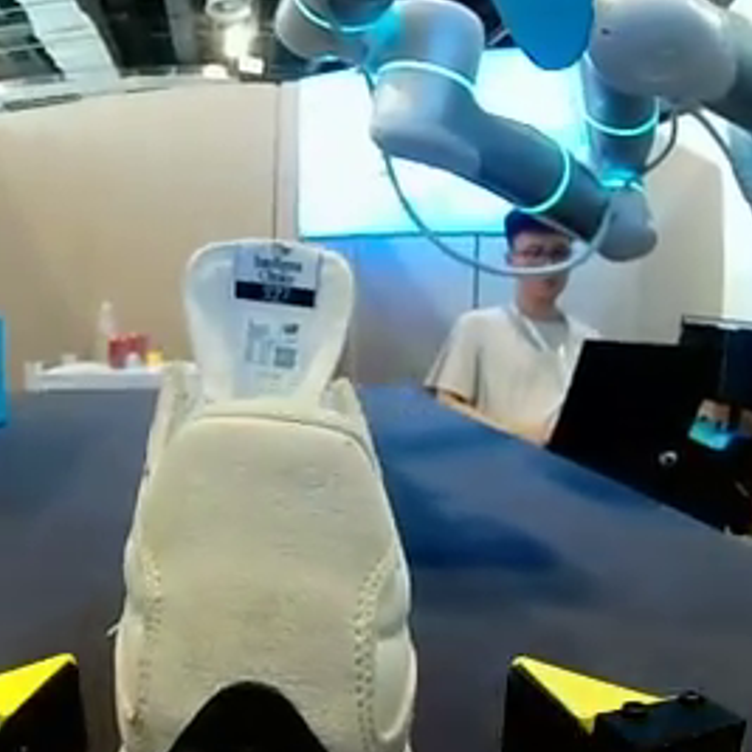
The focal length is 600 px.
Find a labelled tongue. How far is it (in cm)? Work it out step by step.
Position in the image: (268, 302)
Edges: (186, 318), (349, 322)
Size in the image = √((349 - 186)² + (322 - 318)²) = 163 px
True size ≈ 6.9 cm
Distance = focal length · true size / size in the image = 600 · 6.9 / 163 = 25.4 cm
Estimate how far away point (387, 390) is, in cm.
106.4
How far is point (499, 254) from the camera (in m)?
1.901
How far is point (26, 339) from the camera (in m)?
2.418
